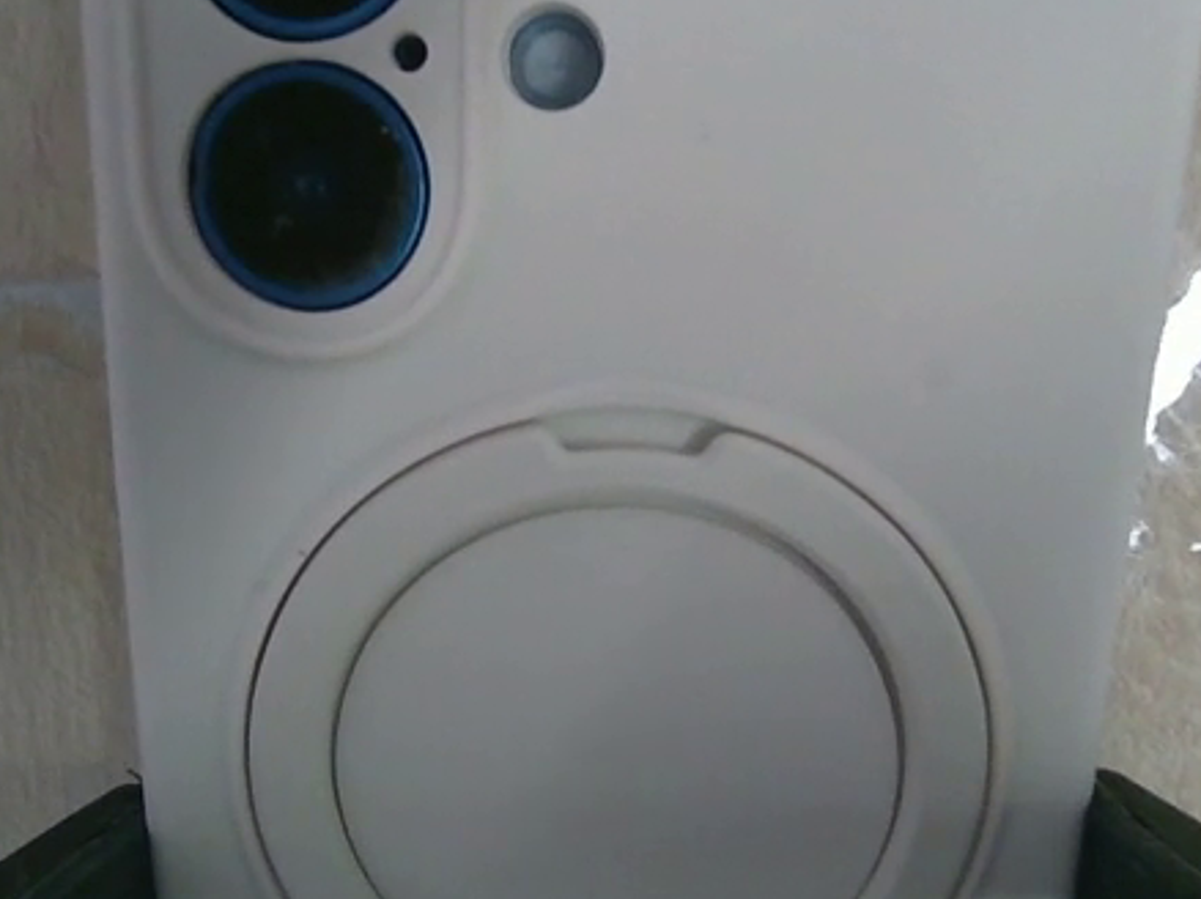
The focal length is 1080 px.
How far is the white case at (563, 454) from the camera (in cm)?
7.4
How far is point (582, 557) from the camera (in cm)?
7.4
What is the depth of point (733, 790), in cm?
7.7
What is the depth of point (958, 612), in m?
0.074
